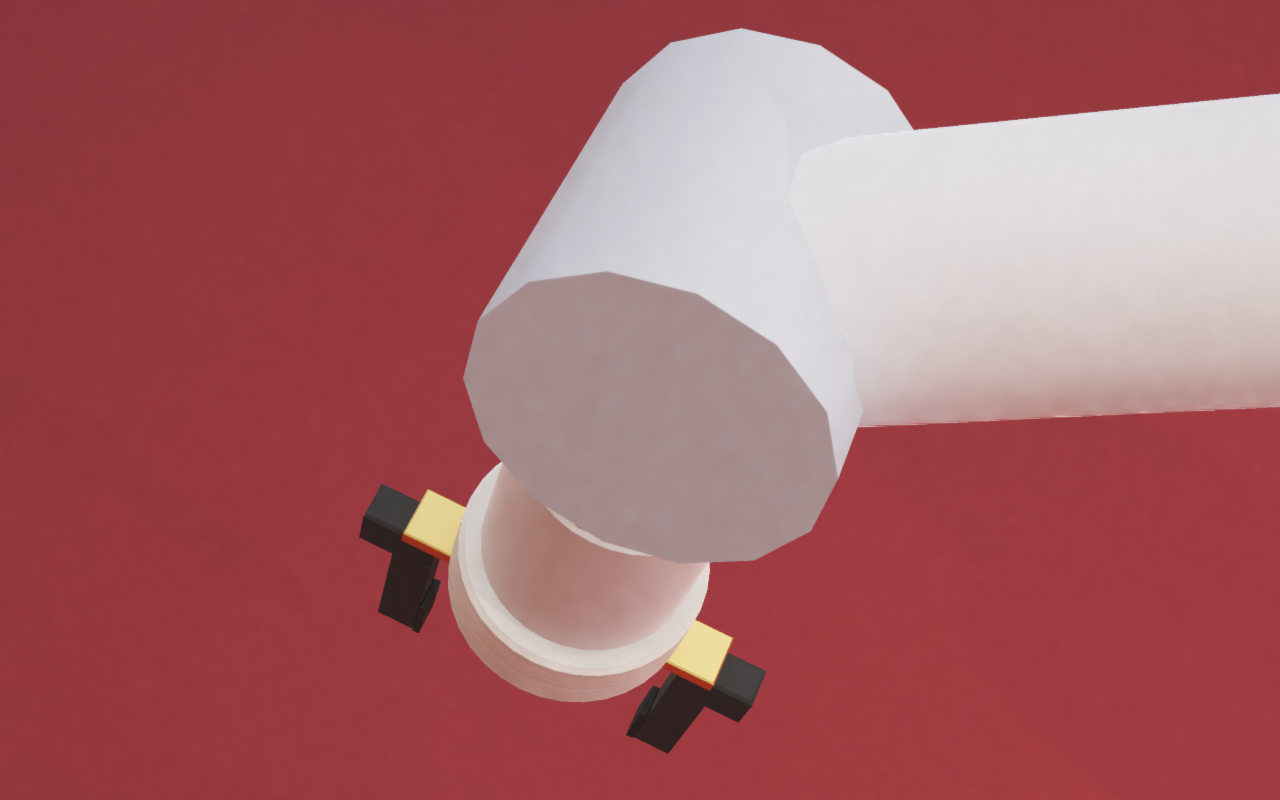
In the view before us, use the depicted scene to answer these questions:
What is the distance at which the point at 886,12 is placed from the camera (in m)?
1.071

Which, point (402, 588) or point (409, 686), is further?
point (409, 686)

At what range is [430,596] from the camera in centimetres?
58.9

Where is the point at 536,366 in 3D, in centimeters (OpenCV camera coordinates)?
(-2.0, -0.7, 36.6)

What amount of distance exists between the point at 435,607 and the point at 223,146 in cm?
33.4

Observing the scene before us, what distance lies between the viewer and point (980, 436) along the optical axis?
83.1 cm

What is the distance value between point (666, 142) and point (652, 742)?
0.922ft

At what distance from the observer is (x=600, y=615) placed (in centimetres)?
48.1

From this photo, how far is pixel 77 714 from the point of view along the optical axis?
0.718m

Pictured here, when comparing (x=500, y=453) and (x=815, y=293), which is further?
(x=500, y=453)

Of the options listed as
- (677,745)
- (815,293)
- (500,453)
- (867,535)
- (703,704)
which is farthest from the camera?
(867,535)

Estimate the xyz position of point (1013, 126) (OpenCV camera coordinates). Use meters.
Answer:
(0.074, -0.054, 0.366)

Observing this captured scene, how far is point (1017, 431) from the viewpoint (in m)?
0.834

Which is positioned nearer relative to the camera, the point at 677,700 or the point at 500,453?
the point at 500,453

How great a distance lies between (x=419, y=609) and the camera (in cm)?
58.9

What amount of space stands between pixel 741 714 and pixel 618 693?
4.6 centimetres

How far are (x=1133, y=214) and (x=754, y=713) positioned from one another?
1.365ft

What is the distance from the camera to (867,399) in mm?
369

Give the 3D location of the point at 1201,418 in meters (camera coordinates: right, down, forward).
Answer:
(0.254, 0.008, 0.842)

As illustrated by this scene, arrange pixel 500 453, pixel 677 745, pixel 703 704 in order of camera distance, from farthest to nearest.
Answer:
pixel 677 745 → pixel 703 704 → pixel 500 453

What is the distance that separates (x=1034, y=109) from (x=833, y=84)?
2.123ft

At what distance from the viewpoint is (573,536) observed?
0.446 metres

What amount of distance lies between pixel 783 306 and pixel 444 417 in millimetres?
502
